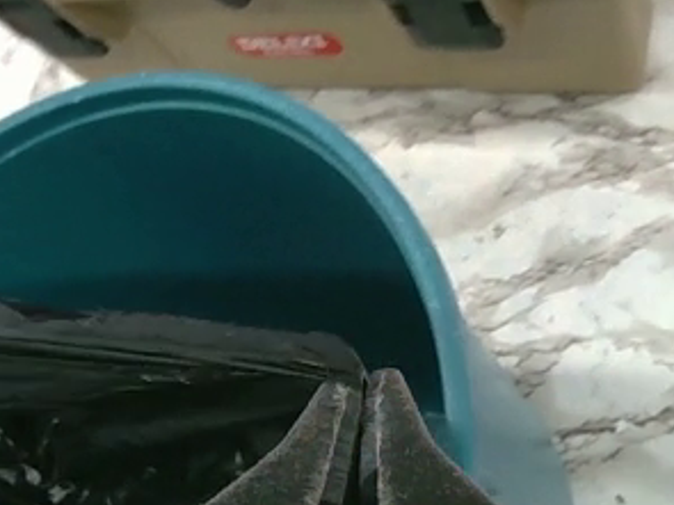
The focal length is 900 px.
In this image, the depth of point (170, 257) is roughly 382 mm.
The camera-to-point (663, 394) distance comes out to 447 mm.
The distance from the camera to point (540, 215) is 513 mm.
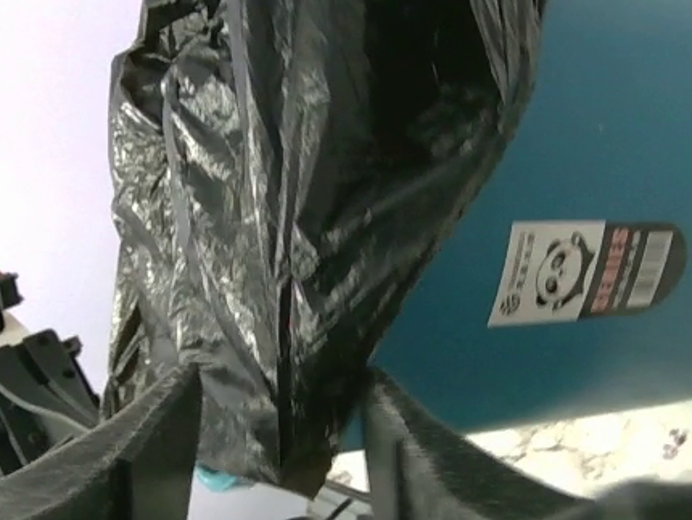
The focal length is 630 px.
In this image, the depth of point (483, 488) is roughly 71 mm.
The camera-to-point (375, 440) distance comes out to 95 mm.
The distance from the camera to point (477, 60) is 140 mm.
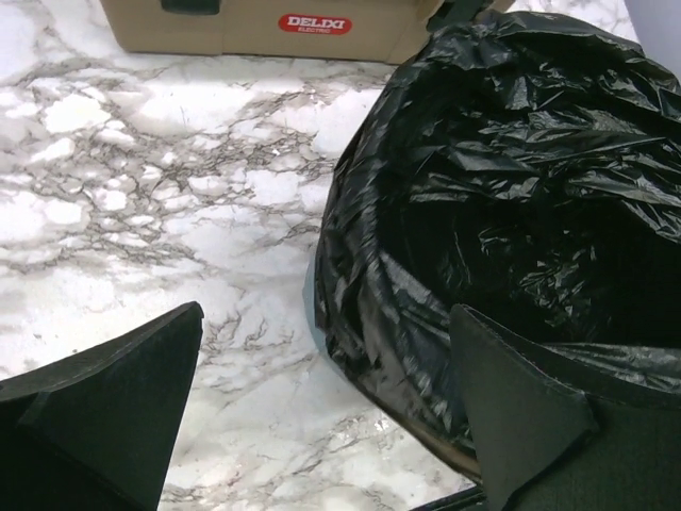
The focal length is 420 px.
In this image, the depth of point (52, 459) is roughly 72 mm.
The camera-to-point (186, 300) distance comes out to 406 mm.
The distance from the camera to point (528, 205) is 256 mm.
